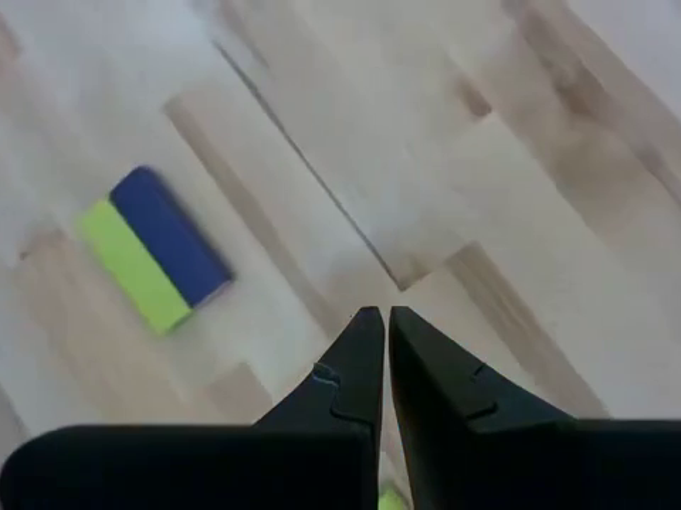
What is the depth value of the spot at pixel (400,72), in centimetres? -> 22.4
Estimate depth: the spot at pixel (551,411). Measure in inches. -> 2.5
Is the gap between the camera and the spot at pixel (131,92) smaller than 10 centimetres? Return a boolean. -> False
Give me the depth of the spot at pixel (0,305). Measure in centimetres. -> 27.0
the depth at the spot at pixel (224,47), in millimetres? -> 240
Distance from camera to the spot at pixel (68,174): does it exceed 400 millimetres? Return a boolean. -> False
